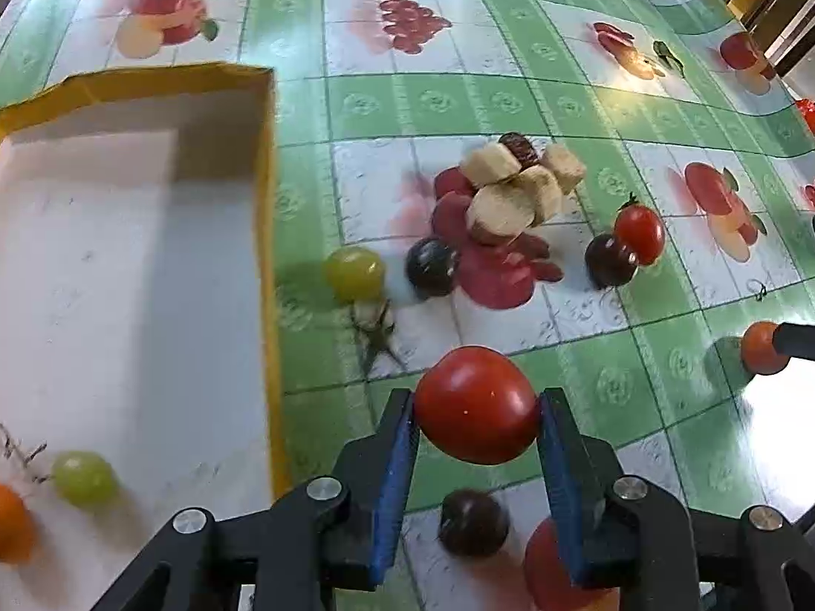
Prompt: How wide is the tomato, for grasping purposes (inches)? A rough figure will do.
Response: 1 inch

